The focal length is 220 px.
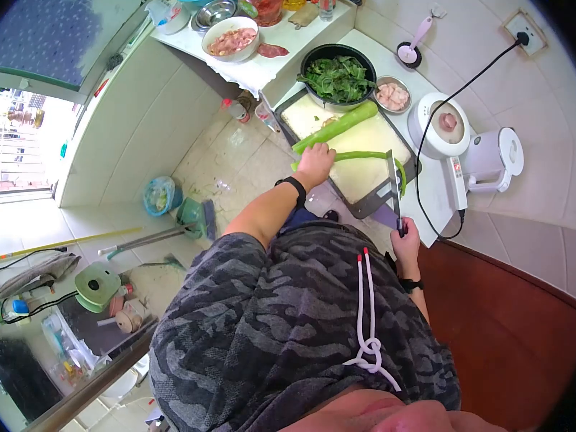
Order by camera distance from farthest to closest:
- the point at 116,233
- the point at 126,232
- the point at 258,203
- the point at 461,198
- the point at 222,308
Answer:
the point at 126,232 → the point at 116,233 → the point at 461,198 → the point at 258,203 → the point at 222,308

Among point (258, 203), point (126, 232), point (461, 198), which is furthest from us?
point (126, 232)

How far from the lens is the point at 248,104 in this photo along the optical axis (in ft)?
4.274

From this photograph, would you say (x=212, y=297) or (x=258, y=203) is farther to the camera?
(x=258, y=203)

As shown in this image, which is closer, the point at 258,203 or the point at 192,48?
the point at 258,203

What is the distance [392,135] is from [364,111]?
0.116 meters

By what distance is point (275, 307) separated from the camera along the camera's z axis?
222 mm

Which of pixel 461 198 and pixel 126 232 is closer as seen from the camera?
pixel 461 198

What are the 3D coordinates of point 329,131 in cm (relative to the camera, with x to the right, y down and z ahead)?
(12.0, -23.8, 58.6)

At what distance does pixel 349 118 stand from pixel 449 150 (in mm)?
310

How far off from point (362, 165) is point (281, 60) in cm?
38.0

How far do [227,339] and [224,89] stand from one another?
1402 mm

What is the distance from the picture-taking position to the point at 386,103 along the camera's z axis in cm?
57.3

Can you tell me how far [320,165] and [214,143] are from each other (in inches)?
42.16

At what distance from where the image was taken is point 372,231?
1286 mm

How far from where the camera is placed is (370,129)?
23.71 inches

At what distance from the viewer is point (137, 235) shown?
101.6 cm

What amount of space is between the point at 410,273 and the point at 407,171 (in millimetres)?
305

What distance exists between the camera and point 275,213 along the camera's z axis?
1.357ft

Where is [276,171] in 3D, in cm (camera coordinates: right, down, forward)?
(-6.9, -28.5, 140.0)

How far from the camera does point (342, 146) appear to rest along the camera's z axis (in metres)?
0.602

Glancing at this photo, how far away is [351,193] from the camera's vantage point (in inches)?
24.89

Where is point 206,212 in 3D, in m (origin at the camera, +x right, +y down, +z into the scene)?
(-0.519, -0.026, 1.337)
